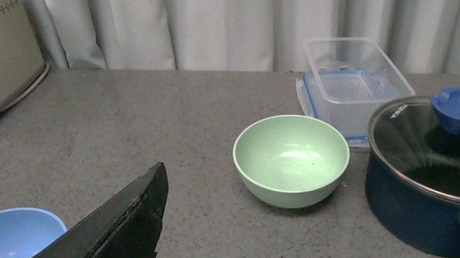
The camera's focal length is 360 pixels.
Getting the blue bowl at x=21, y=231 to the green bowl at x=291, y=157 means moving it which way on screen, right or left?
right
Does the blue bowl at x=21, y=231 need to move down or up in the image so that it reaches the green bowl at x=291, y=157?
up
